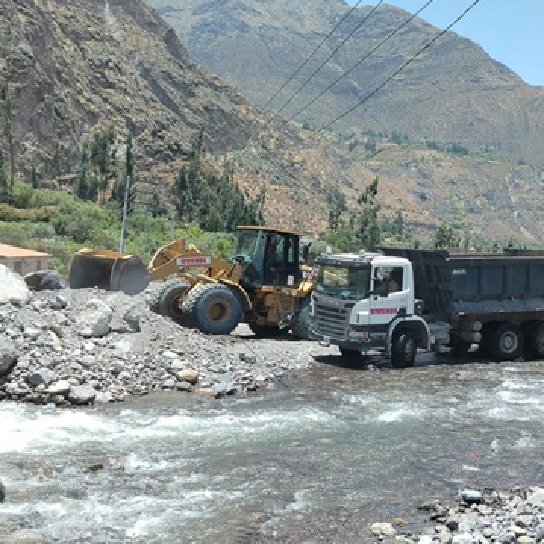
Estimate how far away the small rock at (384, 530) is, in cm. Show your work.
Endpoints: (369, 529), (396, 529)
Real size ≈ 27.6 cm
Apparent size = 396 - 369 = 27 px
Focal length ≈ 760 px
Depth = focal length · real size / apparent size = 760 · 27.6 / 27 = 776.9 cm
